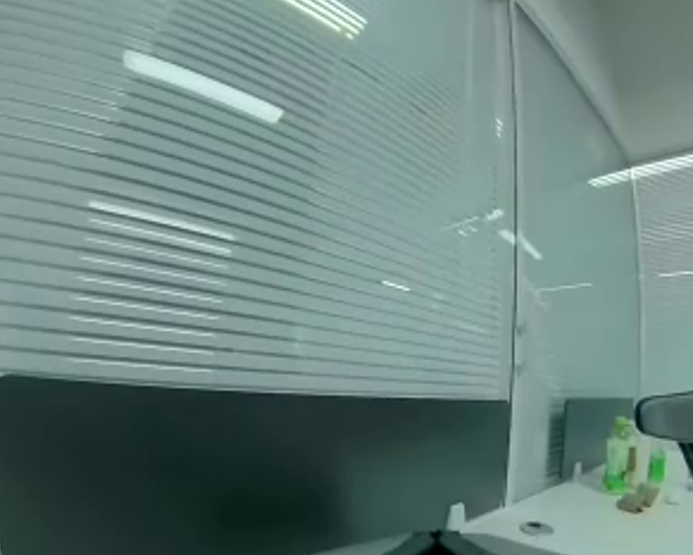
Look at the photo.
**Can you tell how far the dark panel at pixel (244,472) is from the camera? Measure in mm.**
Estimated at 371 mm.

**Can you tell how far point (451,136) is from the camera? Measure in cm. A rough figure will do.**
Somewhere near 76 cm.

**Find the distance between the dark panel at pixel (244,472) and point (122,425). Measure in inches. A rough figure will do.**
Looks like 6 in.

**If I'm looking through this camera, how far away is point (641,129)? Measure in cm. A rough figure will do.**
That's 160 cm.

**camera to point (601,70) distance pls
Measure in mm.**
1587 mm from the camera.

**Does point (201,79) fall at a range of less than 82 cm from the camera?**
Yep

